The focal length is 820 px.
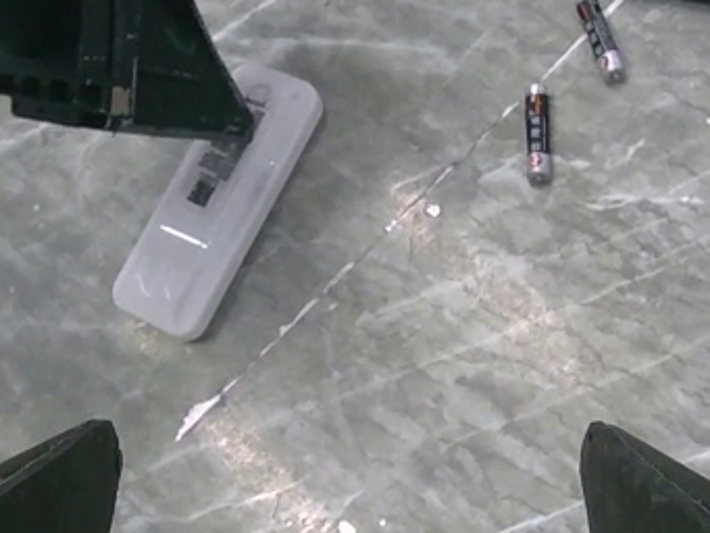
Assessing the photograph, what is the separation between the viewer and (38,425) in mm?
390

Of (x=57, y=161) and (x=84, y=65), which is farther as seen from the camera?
(x=57, y=161)

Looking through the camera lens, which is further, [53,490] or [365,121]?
[365,121]

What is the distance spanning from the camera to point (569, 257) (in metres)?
0.342

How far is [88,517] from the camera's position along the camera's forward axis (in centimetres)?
13.2

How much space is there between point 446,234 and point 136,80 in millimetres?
143

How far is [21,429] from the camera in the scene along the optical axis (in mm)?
392

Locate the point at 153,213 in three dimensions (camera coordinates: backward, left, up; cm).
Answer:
(-40.8, 9.9, 2.5)

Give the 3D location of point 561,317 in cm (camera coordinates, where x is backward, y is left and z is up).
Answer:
(-33.4, -8.5, -2.1)

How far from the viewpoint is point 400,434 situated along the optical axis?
1.109 feet

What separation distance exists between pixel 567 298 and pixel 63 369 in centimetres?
23.9

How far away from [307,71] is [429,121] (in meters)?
0.070

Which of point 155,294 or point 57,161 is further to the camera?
point 57,161

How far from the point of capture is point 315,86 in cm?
40.4

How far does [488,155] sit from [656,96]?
75 mm

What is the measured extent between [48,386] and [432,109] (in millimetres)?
225

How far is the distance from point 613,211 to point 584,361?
0.065 meters

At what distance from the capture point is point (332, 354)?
358 millimetres

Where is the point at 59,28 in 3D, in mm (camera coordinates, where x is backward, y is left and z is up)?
(-287, 100, 80)

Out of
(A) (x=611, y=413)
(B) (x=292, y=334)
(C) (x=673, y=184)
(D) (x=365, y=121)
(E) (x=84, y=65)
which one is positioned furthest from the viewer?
(D) (x=365, y=121)

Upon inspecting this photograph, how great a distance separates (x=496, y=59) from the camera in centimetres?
38.0

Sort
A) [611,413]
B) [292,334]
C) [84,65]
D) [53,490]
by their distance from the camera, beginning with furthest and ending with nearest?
[292,334] > [611,413] > [84,65] > [53,490]

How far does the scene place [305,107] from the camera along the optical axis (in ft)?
1.249
